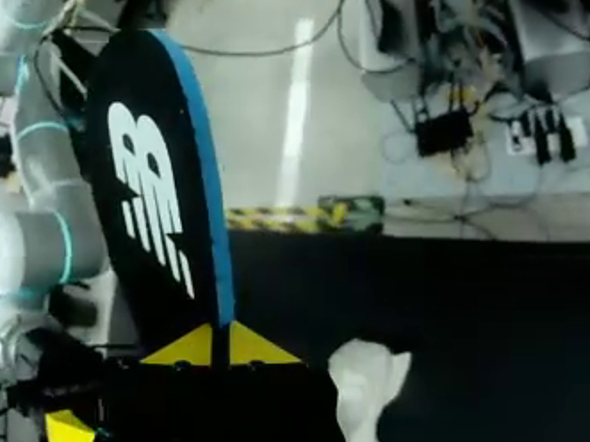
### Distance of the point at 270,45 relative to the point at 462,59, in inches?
approximately 45.6 inches

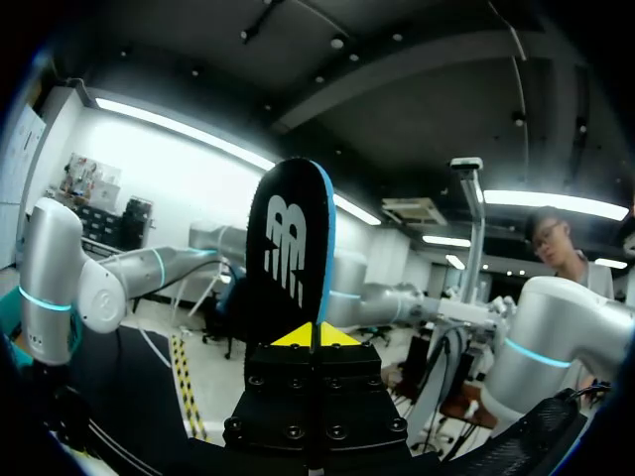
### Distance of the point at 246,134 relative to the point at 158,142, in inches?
approximately 54.7 inches

